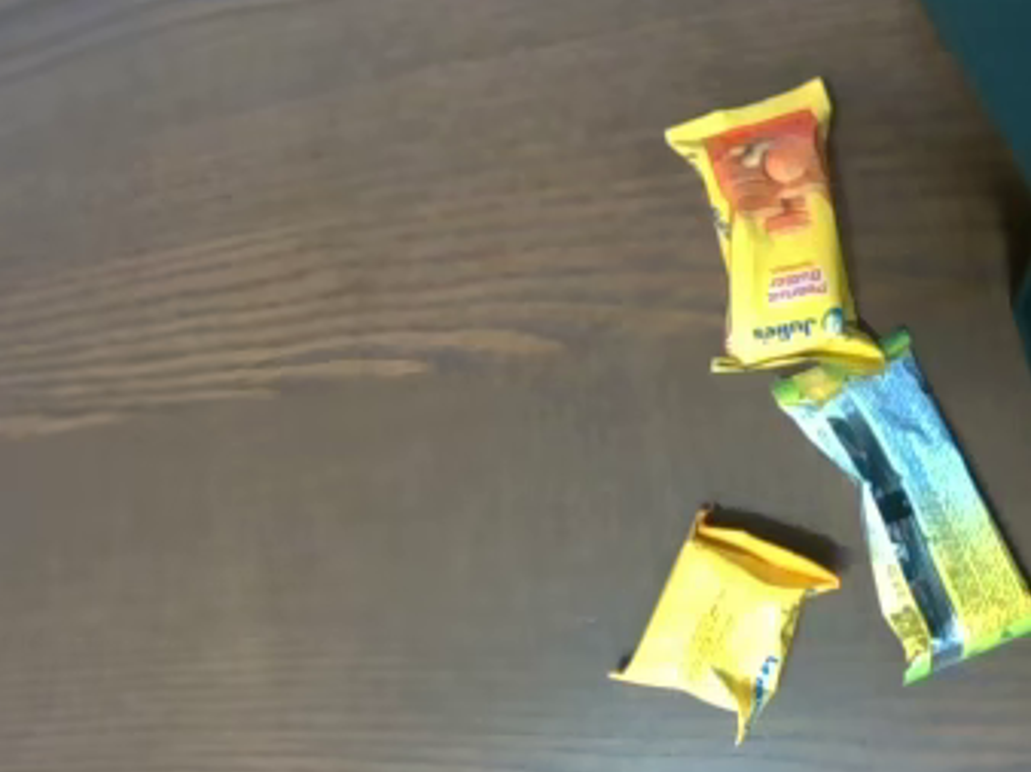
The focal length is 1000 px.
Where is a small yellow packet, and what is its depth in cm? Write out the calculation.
Position in the image: (715, 645)
Edges: (690, 695), (771, 544)
Span in pixels = sqrt((771 - 690)**2 + (695 - 544)**2) = 171 px
Actual span ~ 6.3 cm
Depth = focal length * actual span / span in pixels = 1000 * 6.3 / 171 = 36.8 cm
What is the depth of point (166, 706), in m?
0.44
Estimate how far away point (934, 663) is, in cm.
35.0
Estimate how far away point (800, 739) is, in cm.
37.7
